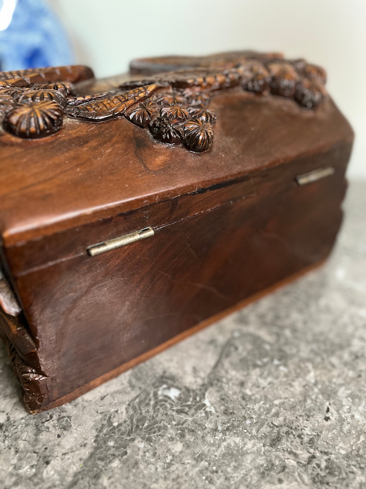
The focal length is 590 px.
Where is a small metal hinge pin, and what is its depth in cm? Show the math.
Pixel: (120, 241)
Edge pixels: (88, 252), (153, 230)
Size in pixels = √((153 - 88)² + (252 - 230)²) = 69 px
True size ≈ 3.0 cm
Depth = focal length · true size / size in pixels = 590 · 3.0 / 69 = 25.7 cm
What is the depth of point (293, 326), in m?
0.343
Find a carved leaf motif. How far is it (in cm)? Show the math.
Pixel: (112, 104)
Edge pixels: (70, 115), (157, 86)
Size in pixels = √((157 - 70)² + (115 - 86)²) = 92 px
True size ≈ 4.3 cm
Depth = focal length · true size / size in pixels = 590 · 4.3 / 92 = 27.6 cm
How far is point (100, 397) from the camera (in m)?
0.287
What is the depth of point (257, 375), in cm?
30.6
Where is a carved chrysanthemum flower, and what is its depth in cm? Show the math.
Pixel: (34, 120)
Edge pixels: (3, 124), (63, 115)
Size in pixels = √((63 - 3)² + (124 - 115)²) = 61 px
True size ≈ 2.6 cm
Depth = focal length · true size / size in pixels = 590 · 2.6 / 61 = 25.1 cm
